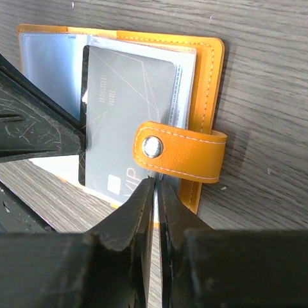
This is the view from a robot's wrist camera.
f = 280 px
Q1. The dark credit card located at <129, 115> is on the left or the right of the end effector?
A1. To line up with the dark credit card located at <129, 115>, the gripper must shift left.

Q2. How far does the TCP still need to travel forward to reach the level of the dark credit card located at <129, 115>? I need it in centimetres.
A2. Ignoring sideways offset, the dark credit card located at <129, 115> is ahead of the fingertips along the approach axis by 2.6 cm.

